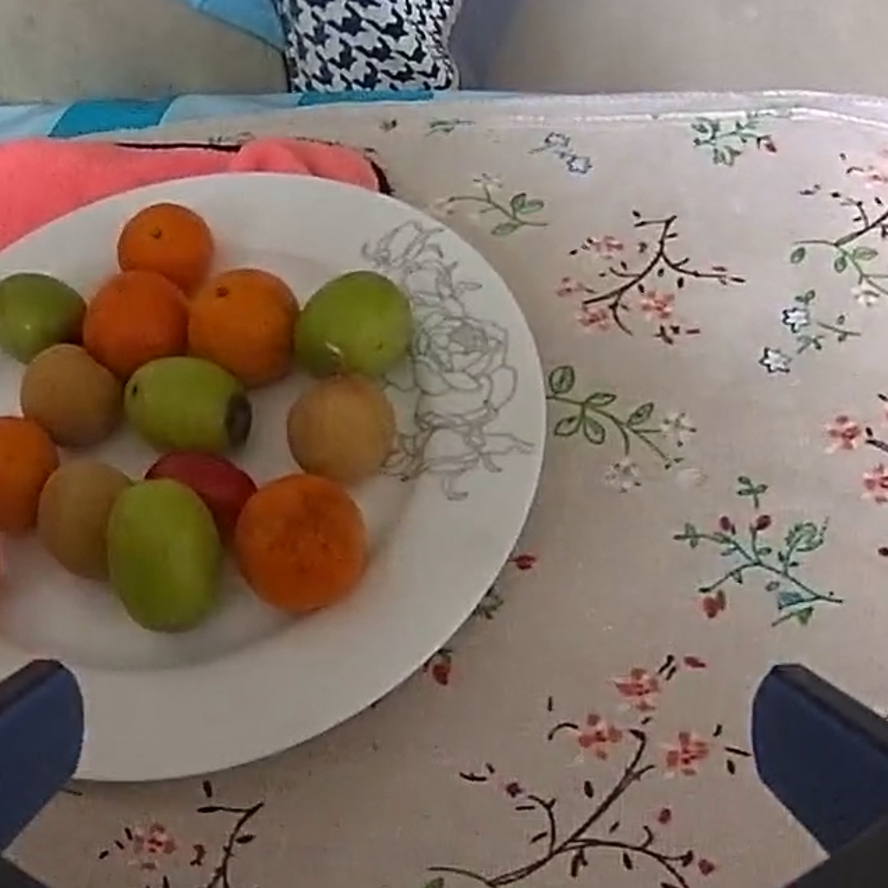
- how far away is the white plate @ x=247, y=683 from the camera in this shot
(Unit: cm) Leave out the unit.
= 23.3
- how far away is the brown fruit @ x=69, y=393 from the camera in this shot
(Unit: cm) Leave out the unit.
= 27.6
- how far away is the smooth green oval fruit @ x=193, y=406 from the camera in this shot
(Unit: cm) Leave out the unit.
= 26.6
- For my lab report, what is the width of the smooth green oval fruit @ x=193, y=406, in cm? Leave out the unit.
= 3.4
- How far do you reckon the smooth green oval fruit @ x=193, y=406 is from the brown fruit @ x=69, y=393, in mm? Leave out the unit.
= 39
